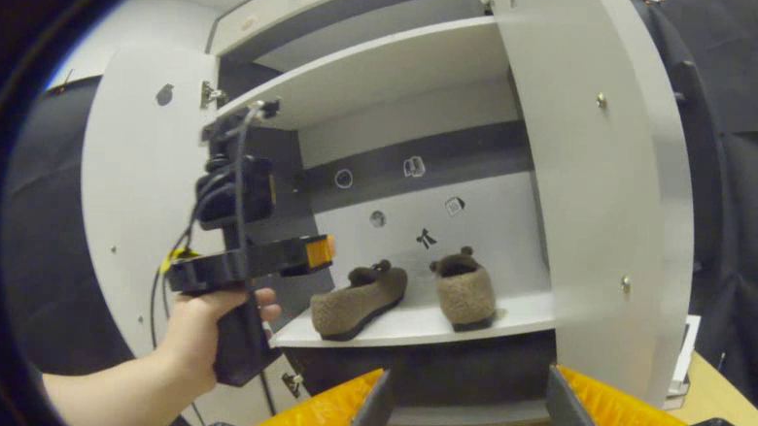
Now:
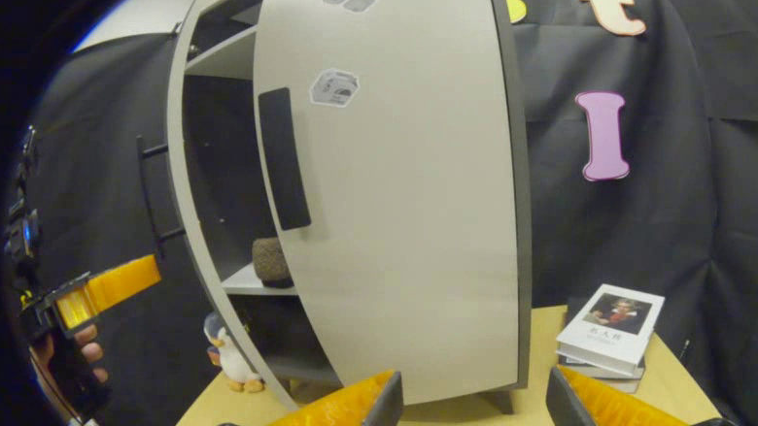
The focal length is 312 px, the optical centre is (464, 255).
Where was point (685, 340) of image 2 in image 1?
[721, 352]
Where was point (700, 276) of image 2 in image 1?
[730, 290]
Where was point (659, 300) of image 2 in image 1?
[696, 319]
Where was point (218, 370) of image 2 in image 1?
hidden
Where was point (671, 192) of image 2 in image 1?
[695, 213]
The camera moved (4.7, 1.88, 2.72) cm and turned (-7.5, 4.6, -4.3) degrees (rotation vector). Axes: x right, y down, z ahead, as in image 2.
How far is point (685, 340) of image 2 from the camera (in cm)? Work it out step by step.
In image 1: (721, 352)
Lens distortion: too large to triangulate
Depth ~ 113.9 cm
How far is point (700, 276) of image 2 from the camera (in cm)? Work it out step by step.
In image 1: (730, 290)
Lens distortion: too large to triangulate
Depth ~ 100.3 cm
